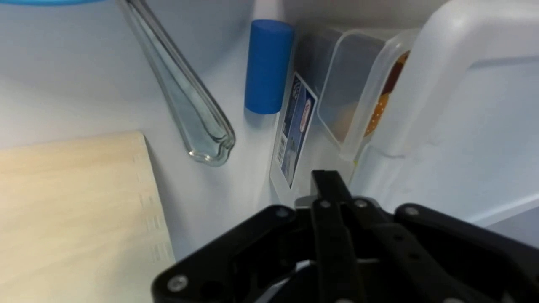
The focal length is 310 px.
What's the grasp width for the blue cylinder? roughly 3.0 cm
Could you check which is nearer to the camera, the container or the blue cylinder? Pretty sure it's the container.
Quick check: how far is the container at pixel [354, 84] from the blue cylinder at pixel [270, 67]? ~7.4 cm
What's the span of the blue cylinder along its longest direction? Around 6.9 cm, longest side.
